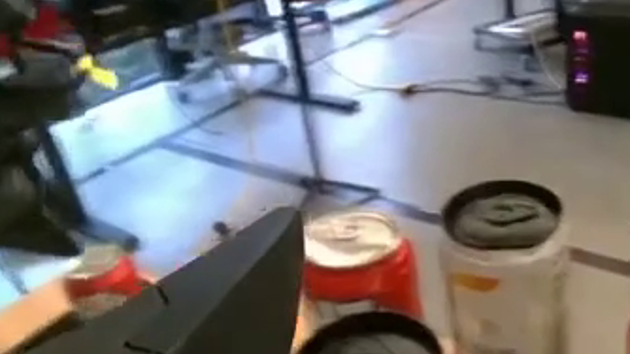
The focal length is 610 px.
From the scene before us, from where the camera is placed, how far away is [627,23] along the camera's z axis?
251.1cm

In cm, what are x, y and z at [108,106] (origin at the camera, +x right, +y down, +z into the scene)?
(-127.2, -45.5, 410.6)

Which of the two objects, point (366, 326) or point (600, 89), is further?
point (600, 89)

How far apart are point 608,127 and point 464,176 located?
30.26 inches

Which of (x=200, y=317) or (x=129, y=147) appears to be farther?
(x=129, y=147)

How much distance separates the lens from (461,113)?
311.3 centimetres

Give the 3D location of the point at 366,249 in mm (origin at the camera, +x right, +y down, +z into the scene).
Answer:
(27, 37, 316)

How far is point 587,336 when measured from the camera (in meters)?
1.656

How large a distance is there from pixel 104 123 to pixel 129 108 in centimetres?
21.1

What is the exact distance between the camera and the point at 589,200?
221.3 cm

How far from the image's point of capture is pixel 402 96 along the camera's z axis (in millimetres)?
3424

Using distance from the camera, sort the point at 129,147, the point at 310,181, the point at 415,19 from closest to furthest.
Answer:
the point at 310,181, the point at 129,147, the point at 415,19

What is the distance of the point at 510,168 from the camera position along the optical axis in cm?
252.7

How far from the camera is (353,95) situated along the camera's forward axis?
11.762 feet

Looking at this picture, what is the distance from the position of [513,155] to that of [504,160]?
0.068 metres

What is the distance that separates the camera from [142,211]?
110.99 inches

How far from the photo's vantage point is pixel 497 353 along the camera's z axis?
0.264m

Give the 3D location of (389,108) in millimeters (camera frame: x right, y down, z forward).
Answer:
(413, -377, 3324)

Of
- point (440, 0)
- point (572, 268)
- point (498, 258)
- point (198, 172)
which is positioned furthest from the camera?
point (440, 0)

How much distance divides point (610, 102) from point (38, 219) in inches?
110.09

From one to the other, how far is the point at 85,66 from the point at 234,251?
1.488 ft

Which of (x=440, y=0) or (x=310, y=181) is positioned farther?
(x=440, y=0)

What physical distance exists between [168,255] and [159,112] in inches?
62.15
